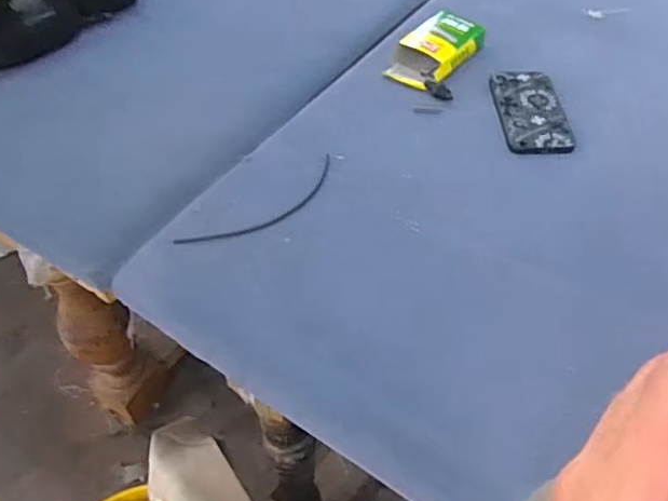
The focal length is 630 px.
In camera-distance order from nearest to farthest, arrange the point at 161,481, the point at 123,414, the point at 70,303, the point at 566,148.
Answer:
the point at 566,148 < the point at 161,481 < the point at 70,303 < the point at 123,414

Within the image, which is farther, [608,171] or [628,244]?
[608,171]

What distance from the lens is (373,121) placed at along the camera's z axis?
2.719 ft

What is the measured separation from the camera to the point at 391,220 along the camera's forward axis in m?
0.70

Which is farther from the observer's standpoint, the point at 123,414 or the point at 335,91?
the point at 123,414

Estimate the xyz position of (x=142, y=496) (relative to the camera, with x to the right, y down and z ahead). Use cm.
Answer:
(-27.6, 35.5, 90.5)

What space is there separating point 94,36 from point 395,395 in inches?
28.13

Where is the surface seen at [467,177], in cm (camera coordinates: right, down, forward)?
(15.6, -8.5, 74.8)

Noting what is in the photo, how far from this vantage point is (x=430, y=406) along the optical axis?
58.2 centimetres

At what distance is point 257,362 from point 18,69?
575 mm

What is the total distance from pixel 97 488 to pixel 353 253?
926 mm

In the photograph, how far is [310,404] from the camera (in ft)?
1.92

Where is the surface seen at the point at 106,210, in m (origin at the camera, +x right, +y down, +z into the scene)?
(-0.264, -0.047, 0.728)

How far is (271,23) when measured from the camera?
1032 millimetres

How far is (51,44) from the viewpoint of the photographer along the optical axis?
0.91 m

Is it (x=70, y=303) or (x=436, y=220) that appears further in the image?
(x=70, y=303)

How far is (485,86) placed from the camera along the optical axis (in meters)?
0.86

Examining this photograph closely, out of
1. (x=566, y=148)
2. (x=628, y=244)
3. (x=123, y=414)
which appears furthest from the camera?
(x=123, y=414)

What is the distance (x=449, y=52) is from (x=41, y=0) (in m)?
0.61

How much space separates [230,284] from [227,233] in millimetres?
77

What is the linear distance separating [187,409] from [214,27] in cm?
83.2

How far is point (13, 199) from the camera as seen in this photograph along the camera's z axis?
700mm

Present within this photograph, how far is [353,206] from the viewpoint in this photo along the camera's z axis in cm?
72.6
